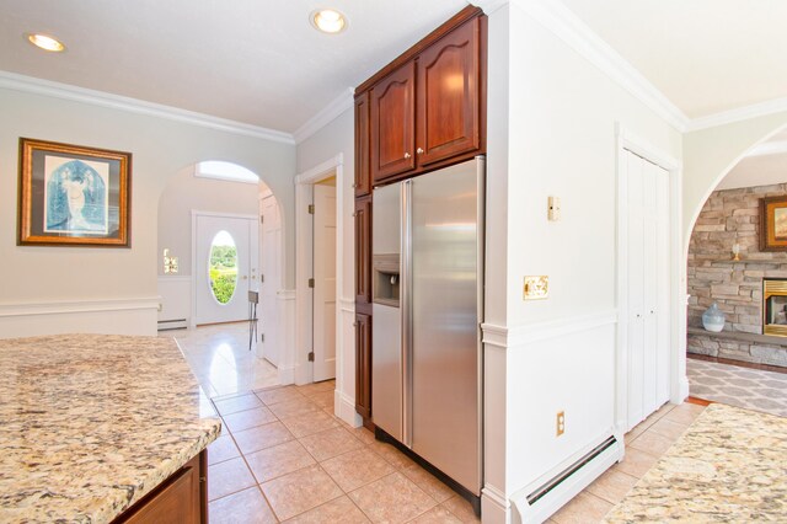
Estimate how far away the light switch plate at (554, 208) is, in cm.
182.9
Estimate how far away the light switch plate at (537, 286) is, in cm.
176.8
